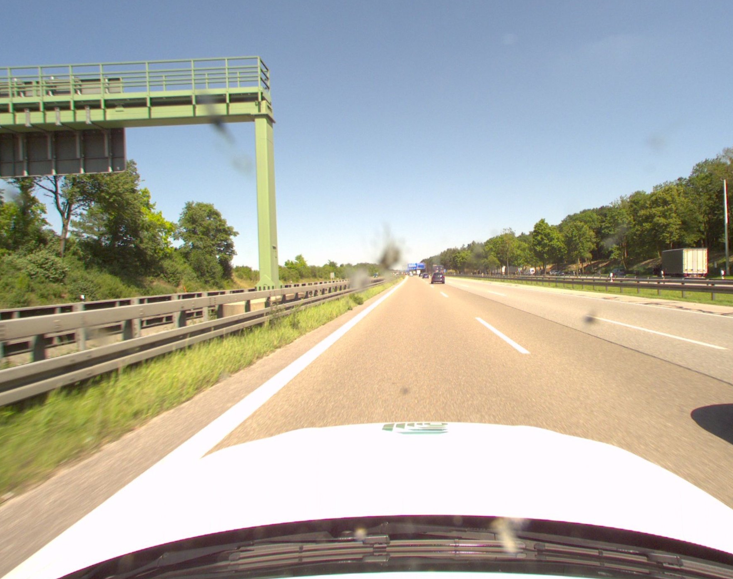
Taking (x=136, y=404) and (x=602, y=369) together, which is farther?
(x=602, y=369)

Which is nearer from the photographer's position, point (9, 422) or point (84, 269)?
point (9, 422)

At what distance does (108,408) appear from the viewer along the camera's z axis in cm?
452

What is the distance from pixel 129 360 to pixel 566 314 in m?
12.2

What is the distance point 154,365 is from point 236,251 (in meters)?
58.0

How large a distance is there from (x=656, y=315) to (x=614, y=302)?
211 inches

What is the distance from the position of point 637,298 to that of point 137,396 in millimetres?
21192

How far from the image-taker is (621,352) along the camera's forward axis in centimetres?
678

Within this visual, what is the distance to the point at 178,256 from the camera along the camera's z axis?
5491cm

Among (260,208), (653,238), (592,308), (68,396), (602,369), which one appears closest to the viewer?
(68,396)

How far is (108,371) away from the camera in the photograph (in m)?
5.44

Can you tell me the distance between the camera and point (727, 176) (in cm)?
5361

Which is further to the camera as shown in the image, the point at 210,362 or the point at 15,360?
the point at 210,362

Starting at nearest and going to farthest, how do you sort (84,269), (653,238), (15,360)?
(15,360), (84,269), (653,238)

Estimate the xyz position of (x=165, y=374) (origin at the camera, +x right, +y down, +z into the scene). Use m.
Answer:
(-2.57, 1.08, 5.65)

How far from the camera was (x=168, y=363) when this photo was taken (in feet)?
19.8

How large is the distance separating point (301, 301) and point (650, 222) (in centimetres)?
7030

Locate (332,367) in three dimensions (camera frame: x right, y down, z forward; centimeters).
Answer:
(-50, 123, 670)

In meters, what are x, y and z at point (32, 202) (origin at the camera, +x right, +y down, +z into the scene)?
(-28.76, -7.60, 38.37)

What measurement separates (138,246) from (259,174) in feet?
117

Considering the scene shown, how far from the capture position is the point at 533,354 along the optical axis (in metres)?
6.93

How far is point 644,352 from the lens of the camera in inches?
261

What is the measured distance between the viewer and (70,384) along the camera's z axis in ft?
15.2
